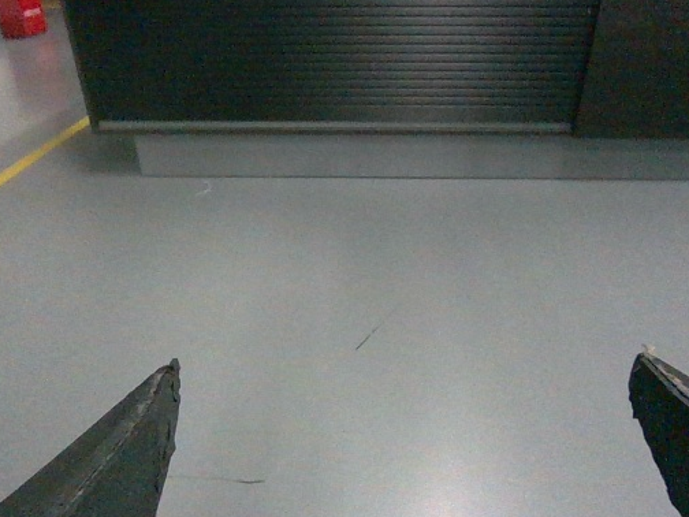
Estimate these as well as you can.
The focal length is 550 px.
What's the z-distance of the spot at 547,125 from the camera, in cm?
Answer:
Approximately 142.5 cm.
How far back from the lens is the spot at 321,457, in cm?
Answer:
Somewhere near 77.8 cm.
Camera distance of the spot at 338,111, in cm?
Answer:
Maybe 143.7 cm.
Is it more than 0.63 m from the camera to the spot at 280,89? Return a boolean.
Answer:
True
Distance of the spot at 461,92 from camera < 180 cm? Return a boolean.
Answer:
True
